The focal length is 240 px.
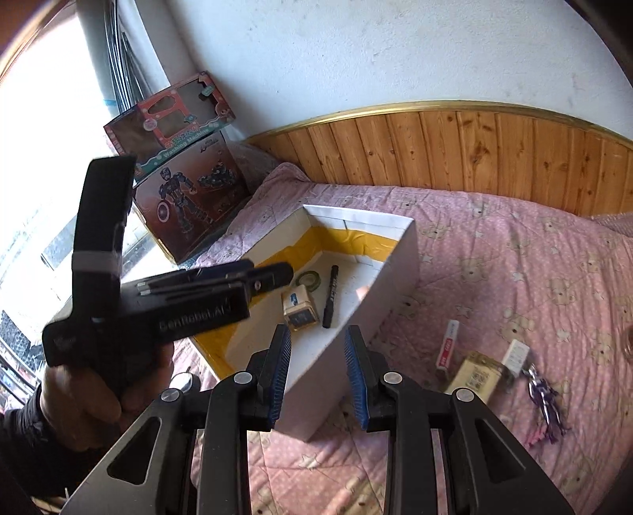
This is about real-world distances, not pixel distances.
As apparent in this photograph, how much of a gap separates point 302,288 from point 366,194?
38.4cm

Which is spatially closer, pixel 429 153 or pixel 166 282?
pixel 166 282

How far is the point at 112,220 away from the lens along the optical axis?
83mm

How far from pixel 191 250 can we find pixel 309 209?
0.581 m

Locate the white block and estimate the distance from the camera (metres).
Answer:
(516,354), 0.209 metres

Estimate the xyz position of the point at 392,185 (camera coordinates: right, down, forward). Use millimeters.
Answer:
(217, -236, 647)

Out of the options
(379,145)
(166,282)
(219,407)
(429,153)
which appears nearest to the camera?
(219,407)

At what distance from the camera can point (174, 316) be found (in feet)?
0.307

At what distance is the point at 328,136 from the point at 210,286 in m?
0.672

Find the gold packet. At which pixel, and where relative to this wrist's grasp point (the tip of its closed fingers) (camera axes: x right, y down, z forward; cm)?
(477, 374), offset (18.3, 8.5, 8.5)

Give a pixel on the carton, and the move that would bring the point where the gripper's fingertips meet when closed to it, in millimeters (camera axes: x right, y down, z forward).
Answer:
(300,309), offset (-25, 25, 233)

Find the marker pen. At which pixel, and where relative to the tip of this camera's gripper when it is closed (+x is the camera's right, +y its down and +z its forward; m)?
[330,295], offset (0.023, 0.009, 0.281)

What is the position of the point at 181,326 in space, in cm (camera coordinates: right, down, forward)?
(-6.1, 2.6, 9.6)

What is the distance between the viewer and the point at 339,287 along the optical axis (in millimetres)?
431

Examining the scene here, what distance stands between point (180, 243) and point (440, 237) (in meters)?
0.807

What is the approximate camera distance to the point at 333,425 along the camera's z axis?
0.258 metres

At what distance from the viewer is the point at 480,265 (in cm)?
34.6

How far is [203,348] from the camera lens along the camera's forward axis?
315 mm

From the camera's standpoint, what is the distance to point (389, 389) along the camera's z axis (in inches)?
2.83

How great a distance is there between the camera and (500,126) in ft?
1.105

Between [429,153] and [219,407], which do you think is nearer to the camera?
[219,407]

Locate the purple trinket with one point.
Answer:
(547, 400)

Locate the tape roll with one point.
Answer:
(309,278)
